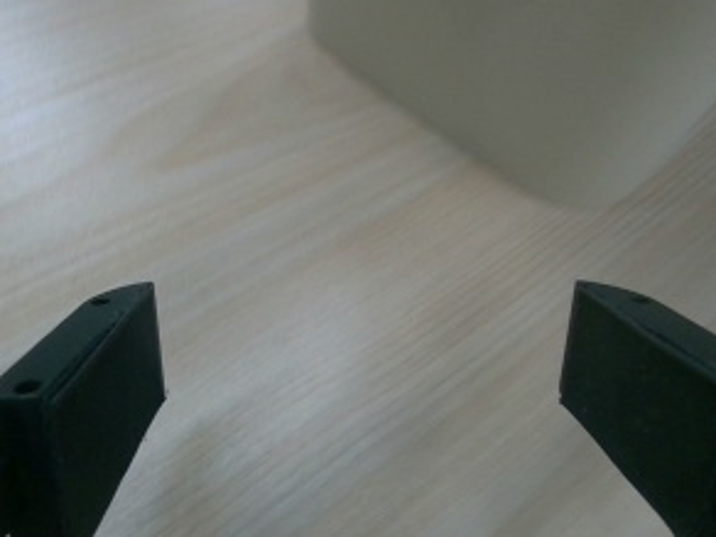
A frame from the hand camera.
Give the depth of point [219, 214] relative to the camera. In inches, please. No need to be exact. 6in
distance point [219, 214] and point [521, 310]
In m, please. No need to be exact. 0.09m
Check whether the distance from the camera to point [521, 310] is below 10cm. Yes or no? no
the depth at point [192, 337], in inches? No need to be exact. 5in
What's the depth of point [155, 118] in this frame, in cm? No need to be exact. 17cm
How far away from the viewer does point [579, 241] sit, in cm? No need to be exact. 16cm
